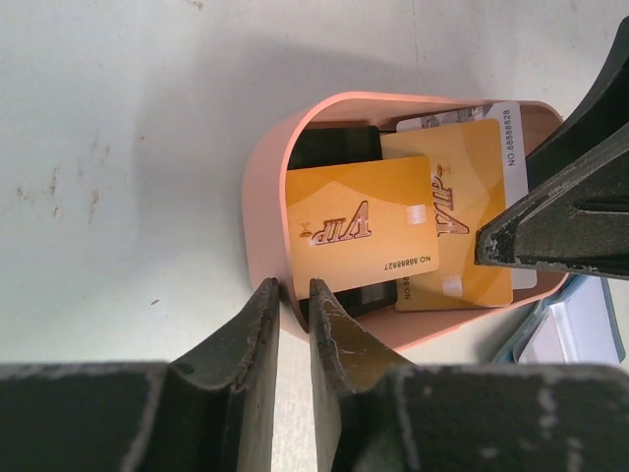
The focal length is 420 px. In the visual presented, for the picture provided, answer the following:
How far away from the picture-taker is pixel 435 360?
24.4cm

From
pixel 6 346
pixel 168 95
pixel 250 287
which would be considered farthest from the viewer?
pixel 250 287

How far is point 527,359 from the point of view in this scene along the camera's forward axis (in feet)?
0.877

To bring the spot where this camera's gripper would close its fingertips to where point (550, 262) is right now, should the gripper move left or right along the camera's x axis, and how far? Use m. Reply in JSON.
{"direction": "right", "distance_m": 0.090}

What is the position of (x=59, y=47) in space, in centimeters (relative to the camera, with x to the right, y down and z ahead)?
(-8.7, -6.4, 14.0)

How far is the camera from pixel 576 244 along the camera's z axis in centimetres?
14.6

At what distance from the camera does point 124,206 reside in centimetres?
15.3

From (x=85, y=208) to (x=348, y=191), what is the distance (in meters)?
0.103

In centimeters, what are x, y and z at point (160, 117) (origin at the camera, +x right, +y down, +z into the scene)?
(-5.9, -4.5, 15.9)

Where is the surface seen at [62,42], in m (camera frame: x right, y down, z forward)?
(-0.087, -0.066, 0.141)

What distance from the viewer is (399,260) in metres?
0.194

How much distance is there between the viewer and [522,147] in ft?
0.628

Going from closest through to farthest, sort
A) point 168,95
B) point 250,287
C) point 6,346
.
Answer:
point 6,346
point 168,95
point 250,287

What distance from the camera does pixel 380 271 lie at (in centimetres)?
19.1

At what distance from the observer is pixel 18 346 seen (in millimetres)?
135

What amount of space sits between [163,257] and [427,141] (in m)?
0.127

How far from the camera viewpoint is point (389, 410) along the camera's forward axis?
0.037 metres

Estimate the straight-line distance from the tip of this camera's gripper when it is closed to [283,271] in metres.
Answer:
0.010

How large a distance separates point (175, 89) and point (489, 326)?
0.228 metres

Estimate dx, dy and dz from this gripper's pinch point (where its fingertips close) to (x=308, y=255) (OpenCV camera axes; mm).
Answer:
(5, -10, 28)

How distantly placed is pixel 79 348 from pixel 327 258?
0.100 m

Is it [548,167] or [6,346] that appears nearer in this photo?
[6,346]

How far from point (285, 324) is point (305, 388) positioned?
0.058m

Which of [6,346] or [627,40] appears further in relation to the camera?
[627,40]

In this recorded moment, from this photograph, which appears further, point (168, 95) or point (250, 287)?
point (250, 287)

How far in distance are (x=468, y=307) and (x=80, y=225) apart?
0.557 ft

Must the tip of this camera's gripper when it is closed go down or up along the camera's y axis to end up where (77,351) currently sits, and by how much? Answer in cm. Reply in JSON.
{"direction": "down", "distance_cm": 2.3}
